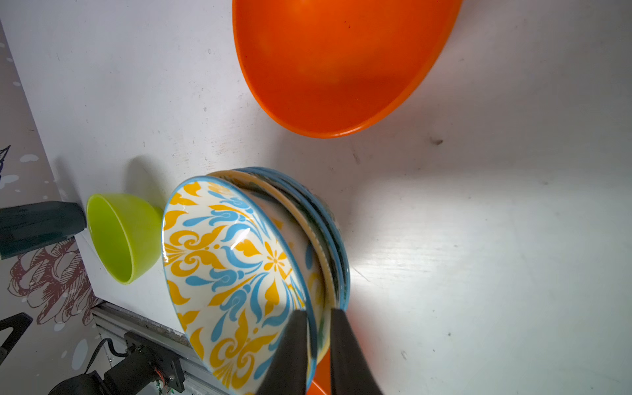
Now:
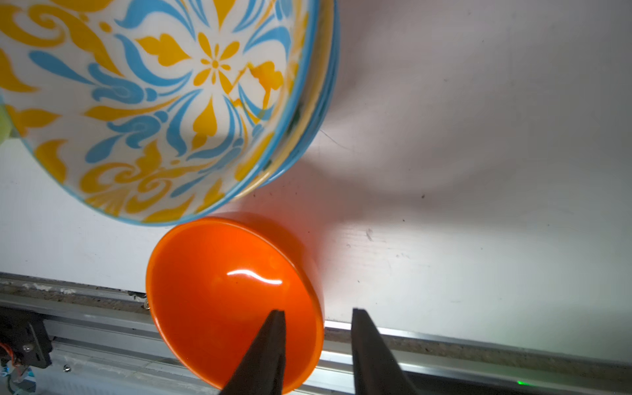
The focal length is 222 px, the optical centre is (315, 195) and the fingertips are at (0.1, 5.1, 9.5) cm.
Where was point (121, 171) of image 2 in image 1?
[228, 345]
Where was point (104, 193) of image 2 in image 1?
[221, 368]
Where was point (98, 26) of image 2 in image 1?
[213, 248]
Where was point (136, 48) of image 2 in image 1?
[231, 250]
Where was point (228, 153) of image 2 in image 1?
[287, 324]
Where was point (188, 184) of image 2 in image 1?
[264, 364]
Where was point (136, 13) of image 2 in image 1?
[231, 233]
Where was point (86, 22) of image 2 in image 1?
[207, 250]
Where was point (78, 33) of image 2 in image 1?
[204, 257]
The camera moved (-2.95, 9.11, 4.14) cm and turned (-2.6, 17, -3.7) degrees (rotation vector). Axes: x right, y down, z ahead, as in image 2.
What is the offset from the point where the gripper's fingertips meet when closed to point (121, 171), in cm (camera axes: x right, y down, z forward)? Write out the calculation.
Match in image 1: (228, 345)
Lens distortion: small, but non-square pixels can throw off triangulation
Estimated depth ≈ 8.6 cm
Right of the camera = (x − centre x) × depth / focal length = (121 − 315) × 8.6 / 222 = -7.5 cm
Down from the camera = (y − centre y) × depth / focal length = (171 − 195) × 8.6 / 222 = -0.9 cm
Offset = (right, down, depth) − fingertips = (-7.5, -0.9, 8.6) − (0.1, 5.1, 9.5) = (-7.6, -6.0, -0.9) cm
Between the fingers? no
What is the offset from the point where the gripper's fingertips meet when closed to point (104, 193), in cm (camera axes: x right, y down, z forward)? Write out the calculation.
Match in image 1: (221, 368)
Lens distortion: small, but non-square pixels can throw off triangulation
Estimated depth ≈ 7.8 cm
Right of the camera = (x − centre x) × depth / focal length = (104 − 315) × 7.8 / 222 = -7.4 cm
Down from the camera = (y − centre y) × depth / focal length = (193 − 195) × 7.8 / 222 = -0.1 cm
Offset = (right, down, depth) − fingertips = (-7.4, -0.1, 7.8) − (0.1, 5.1, 9.5) = (-7.5, -5.2, -1.7) cm
Between the fingers? no
